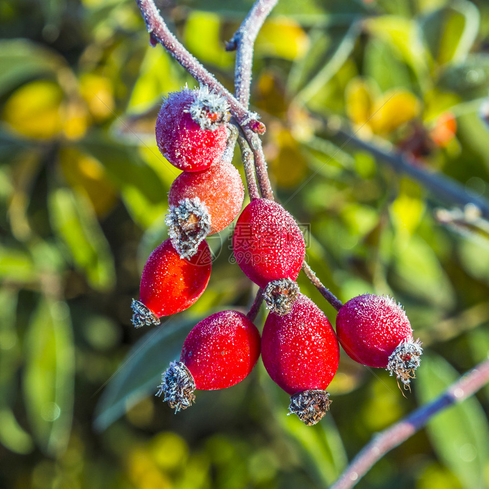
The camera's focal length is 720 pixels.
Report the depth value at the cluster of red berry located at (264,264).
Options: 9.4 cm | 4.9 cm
9.4 cm

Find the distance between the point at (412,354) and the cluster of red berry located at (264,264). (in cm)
2.4 cm

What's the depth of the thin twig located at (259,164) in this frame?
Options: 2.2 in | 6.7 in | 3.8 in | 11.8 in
3.8 in

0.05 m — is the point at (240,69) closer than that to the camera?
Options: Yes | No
No

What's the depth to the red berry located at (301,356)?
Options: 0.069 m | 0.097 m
0.097 m

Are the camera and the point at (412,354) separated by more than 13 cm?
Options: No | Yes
No

